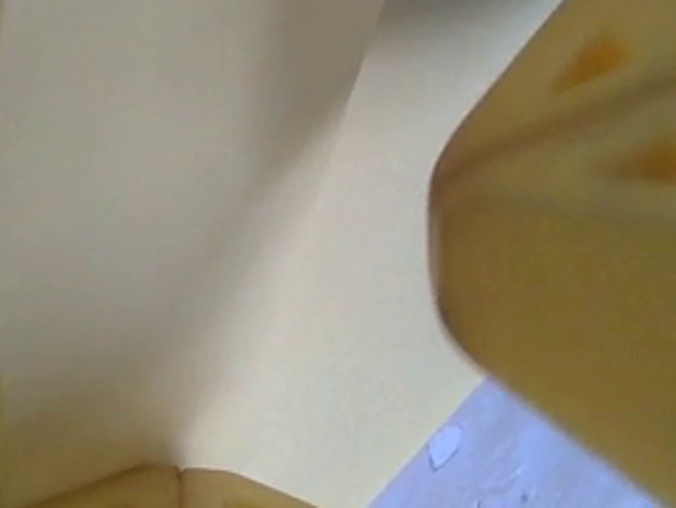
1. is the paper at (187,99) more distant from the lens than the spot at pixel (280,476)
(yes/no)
no
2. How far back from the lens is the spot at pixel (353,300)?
I'd say 0.112 m.
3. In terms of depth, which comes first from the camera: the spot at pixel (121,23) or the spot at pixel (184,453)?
the spot at pixel (121,23)
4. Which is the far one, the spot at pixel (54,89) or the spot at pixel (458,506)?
My answer is the spot at pixel (458,506).
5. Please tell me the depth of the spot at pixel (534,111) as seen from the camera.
0.069 m.
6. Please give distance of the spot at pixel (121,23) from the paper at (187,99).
0.010 m
